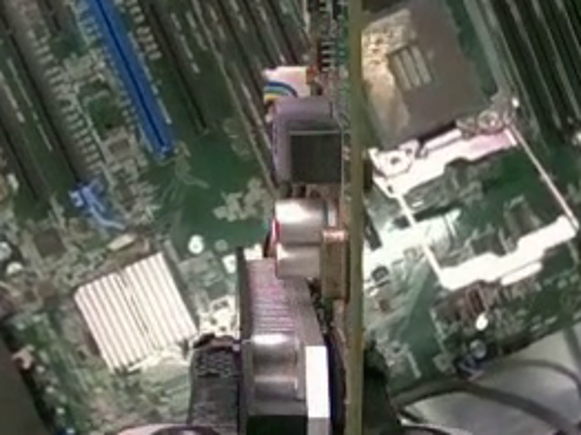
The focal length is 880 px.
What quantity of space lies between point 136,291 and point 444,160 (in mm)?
150

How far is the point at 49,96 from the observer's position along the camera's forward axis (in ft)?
1.252

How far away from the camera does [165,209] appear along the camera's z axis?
39.7 cm

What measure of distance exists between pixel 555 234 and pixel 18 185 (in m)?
0.230

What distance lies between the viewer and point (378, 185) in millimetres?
400

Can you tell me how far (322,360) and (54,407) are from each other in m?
0.317

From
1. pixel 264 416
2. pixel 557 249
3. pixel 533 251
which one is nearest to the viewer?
pixel 264 416

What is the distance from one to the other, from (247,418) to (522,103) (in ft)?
1.018

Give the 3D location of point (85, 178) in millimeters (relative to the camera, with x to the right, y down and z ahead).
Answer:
(-92, -18, 390)

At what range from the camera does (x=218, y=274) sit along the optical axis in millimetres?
406

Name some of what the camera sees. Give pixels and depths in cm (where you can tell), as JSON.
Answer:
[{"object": "gpu", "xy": [327, 231]}, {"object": "motherboard", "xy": [200, 123], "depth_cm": 38.2}]

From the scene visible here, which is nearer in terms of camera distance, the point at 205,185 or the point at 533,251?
the point at 533,251

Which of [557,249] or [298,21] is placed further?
[557,249]

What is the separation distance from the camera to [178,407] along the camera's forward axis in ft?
1.373

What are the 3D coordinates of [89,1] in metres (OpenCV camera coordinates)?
(-0.087, -0.093, 0.366)

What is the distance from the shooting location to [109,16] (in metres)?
0.368

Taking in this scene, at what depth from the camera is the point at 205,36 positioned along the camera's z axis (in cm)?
38.0

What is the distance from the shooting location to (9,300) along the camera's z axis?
0.400 metres
